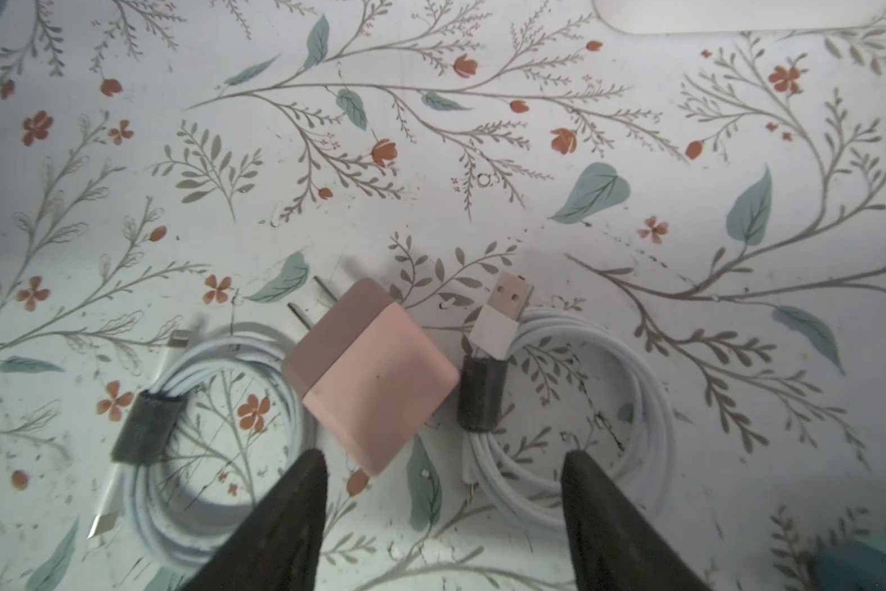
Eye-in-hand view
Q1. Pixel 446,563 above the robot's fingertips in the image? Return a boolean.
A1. False.

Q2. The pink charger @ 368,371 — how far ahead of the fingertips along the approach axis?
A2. 1.2 in.

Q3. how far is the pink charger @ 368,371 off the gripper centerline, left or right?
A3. Left 1.0 in.

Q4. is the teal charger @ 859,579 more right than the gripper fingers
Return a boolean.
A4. True

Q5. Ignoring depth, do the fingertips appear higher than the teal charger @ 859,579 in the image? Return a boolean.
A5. True.

